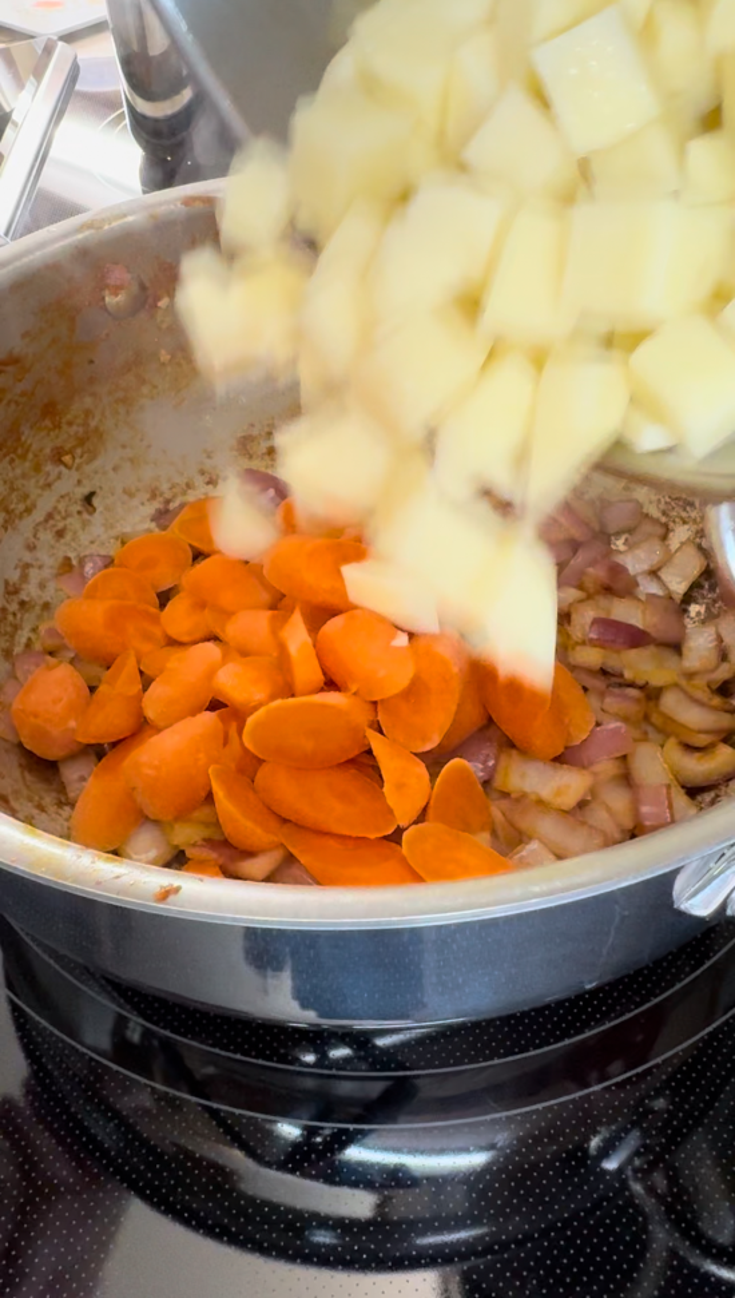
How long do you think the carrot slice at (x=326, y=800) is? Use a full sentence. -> Along its longest axis, the carrot slice at (x=326, y=800) measures 1.3in.
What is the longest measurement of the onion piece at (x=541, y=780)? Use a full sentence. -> The actual length of the onion piece at (x=541, y=780) is close to 0.9in.
